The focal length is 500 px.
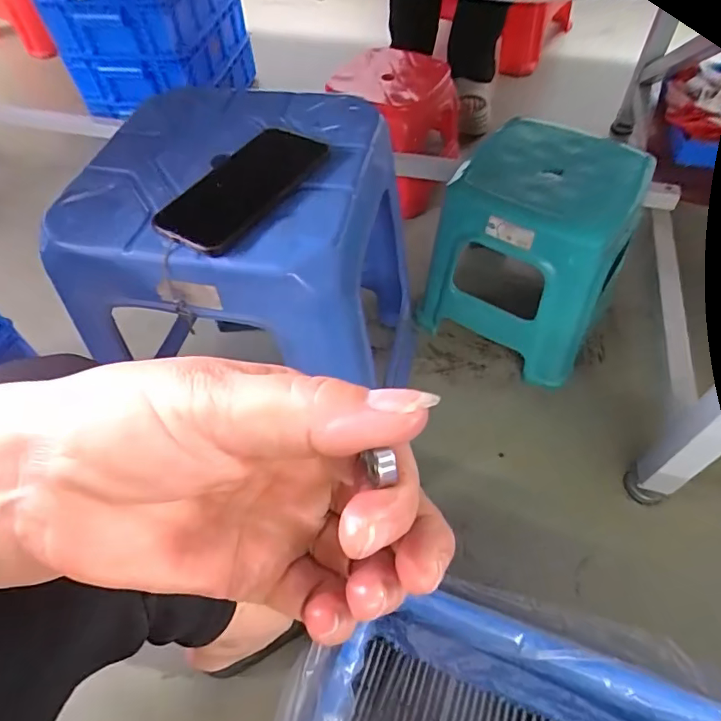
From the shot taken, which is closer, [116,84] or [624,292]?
[624,292]

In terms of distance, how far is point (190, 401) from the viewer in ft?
0.437

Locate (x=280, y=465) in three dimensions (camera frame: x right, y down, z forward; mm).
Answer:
(-27, 35, 166)

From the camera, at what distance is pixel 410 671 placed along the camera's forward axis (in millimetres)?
528

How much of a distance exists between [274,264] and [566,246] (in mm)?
399

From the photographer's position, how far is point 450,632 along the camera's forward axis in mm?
539

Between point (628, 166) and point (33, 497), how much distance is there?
77.9 centimetres

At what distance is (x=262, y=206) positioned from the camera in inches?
16.61

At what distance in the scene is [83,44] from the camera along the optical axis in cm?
106.2

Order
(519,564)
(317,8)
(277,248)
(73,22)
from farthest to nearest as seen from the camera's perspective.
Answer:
(317,8) > (73,22) > (519,564) > (277,248)

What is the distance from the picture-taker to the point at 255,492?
0.558ft

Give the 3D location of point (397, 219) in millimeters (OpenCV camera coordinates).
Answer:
(46, -175, 615)

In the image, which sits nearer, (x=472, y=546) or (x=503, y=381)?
(x=472, y=546)

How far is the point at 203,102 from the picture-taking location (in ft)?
1.703

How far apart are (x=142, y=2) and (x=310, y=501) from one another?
1.275m

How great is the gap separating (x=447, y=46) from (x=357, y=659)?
137.6 cm

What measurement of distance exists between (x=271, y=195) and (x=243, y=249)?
6.8cm

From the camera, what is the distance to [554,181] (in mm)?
666

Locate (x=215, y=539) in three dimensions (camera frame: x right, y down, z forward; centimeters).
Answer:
(-4.8, 5.9, 16.4)

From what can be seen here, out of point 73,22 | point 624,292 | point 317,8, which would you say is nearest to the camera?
point 624,292

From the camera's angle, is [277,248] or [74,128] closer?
[277,248]

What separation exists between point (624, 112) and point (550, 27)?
1.332ft

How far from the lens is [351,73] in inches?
36.64
